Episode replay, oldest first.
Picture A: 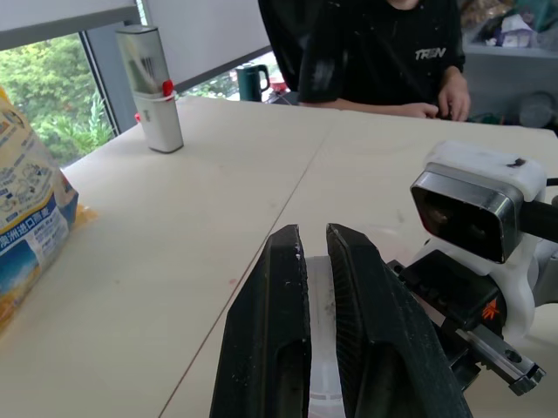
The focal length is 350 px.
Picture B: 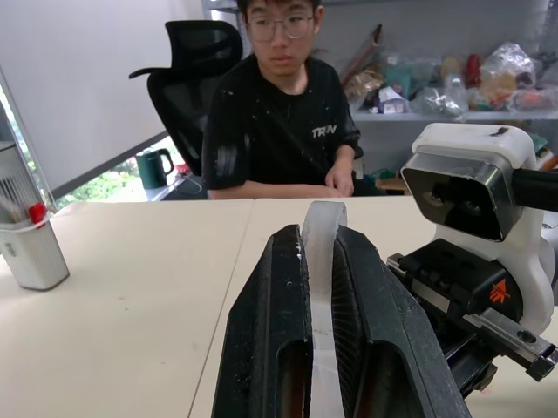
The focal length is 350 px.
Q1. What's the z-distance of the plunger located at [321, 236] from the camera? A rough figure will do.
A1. 4 inches

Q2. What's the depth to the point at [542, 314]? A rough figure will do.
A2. 6 inches

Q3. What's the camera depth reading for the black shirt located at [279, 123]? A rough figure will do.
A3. 35 inches

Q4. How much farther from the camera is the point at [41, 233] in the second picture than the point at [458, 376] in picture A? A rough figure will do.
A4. 10 inches

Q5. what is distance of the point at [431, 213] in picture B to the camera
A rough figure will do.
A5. 6 inches

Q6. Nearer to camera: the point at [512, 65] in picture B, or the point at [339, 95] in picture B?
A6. the point at [339, 95] in picture B

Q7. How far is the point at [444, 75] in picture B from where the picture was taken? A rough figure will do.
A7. 55 inches

